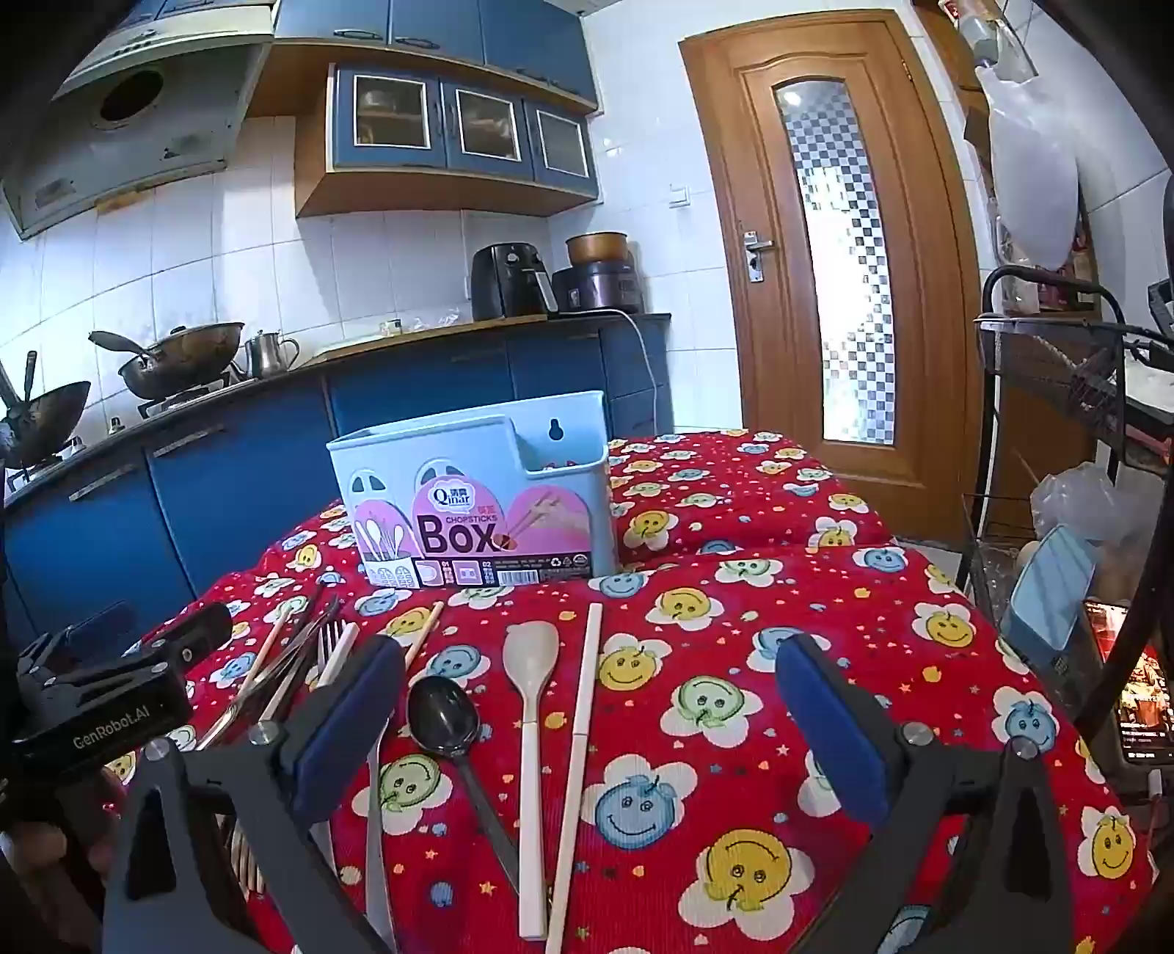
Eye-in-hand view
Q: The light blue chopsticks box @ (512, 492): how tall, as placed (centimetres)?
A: 10.3
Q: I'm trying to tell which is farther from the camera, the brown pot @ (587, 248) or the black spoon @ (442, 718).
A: brown pot
